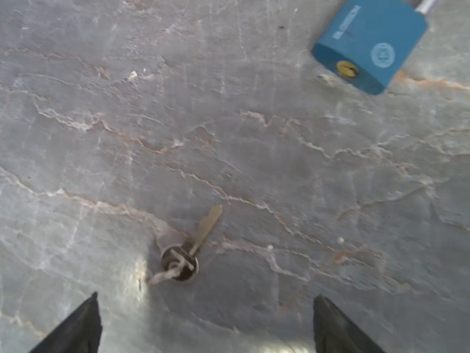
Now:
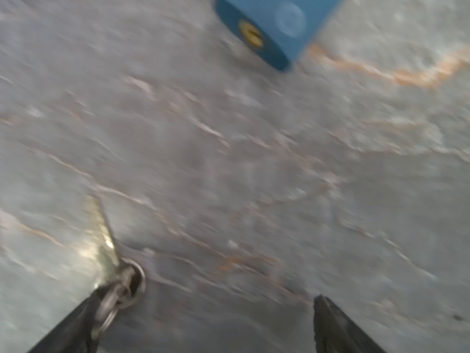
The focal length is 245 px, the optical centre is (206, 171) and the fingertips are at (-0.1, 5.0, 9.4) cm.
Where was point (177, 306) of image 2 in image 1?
[296, 293]
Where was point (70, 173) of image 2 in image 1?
[205, 187]
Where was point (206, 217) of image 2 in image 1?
[316, 217]
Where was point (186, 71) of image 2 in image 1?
[291, 102]
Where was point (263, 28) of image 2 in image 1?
[360, 64]
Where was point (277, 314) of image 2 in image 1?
[387, 301]
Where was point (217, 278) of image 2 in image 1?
[330, 269]
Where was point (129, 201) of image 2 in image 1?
[252, 207]
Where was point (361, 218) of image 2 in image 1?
[458, 213]
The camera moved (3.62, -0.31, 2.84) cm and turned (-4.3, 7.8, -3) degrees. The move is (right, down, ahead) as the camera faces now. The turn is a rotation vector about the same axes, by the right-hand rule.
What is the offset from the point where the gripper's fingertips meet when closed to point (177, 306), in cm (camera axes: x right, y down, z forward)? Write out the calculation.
In image 1: (296, 293)
Lens distortion: small
Corrected for the turn = (296, 293) rotated by (4.3, -7.8, 3) degrees = (252, 270)
Parallax in x = 252 - 177 = 75 px
Pixels from centre = 252 - 206 = 46 px
Depth = (focal length * move right - pixels from centre * move ahead) / parallax = (245 * 3.62 - 46 * 2.84) / 75 = (886.9 - 130.64) / 75 = 756.26 / 75 = 10.1 cm
Right of the camera ~ -1.2 cm
Down from the camera ~ 5.2 cm
Offset = (right, down, depth) - fingertips = (-1.2, 5.2, 10.1) - (-0.1, 5.0, 9.4) = (-1.1, 0.2, 0.7) cm
Would the fingertips close on that exact spot? maybe
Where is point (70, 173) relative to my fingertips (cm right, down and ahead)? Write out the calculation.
In image 1: (205, 187)
Lens distortion: small
Corrected for the turn = (205, 187) rotated by (4.3, -7.8, 3) degrees = (171, 168)
Parallax in x = 171 - 70 = 101 px
Pixels from centre = 171 - 206 = -35 px
Depth = (focal length * move right - pixels from centre * move ahead) / parallax = (245 * 3.62 - (-35) * 2.84) / 101 = (886.9 - (-99.4)) / 101 = 986.3 / 101 = 9.8 cm
Right of the camera = (x - centre x) * depth / focal length = (70 - 206) * 9.8 / 245 = -5.4 cm
Down from the camera = (y - centre y) * depth / focal length = (173 - 171) * 9.8 / 245 = 0.1 cm
Offset = (right, down, depth) - fingertips = (-5.4, 0.1, 9.8) - (-0.1, 5.0, 9.4) = (-5.3, -4.9, 0.4) cm
Would the fingertips close on that exact spot? no
